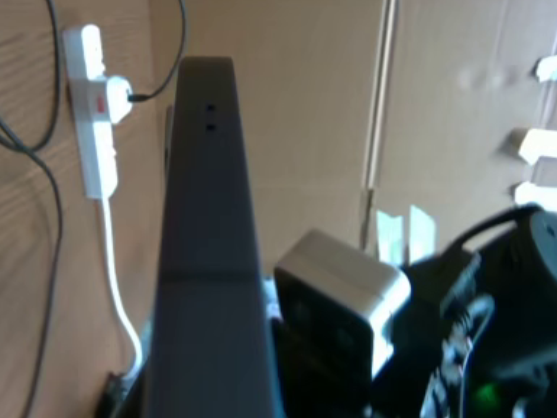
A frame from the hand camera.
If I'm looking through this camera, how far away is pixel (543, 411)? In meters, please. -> 0.257m
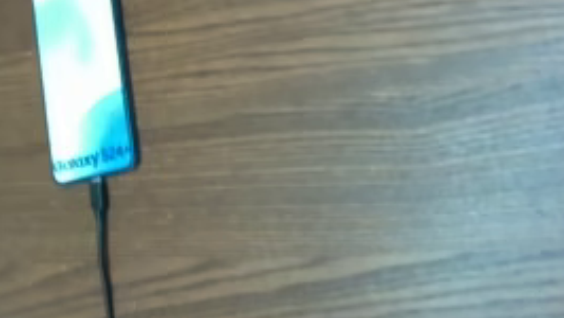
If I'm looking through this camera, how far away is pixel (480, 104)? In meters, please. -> 0.389m
